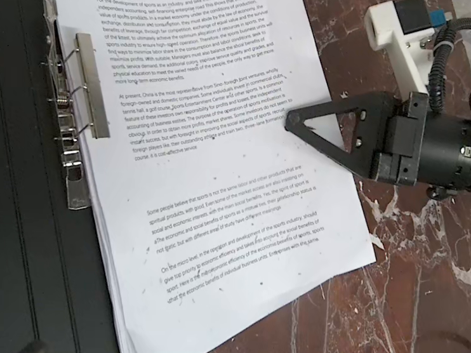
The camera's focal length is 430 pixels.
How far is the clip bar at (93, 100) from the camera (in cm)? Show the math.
Physical size ≈ 6.7 cm
Edge pixels: (81, 33), (100, 138)
Size in pixels = √((100 − 81)² + (138 − 33)²) = 107 px
Distance from the camera = focal length × physical size ÷ size in pixels = 430 × 6.7 ÷ 107 = 26.9 cm
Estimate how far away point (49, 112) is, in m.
0.282
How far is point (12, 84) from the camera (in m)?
0.271
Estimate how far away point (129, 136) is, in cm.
31.0
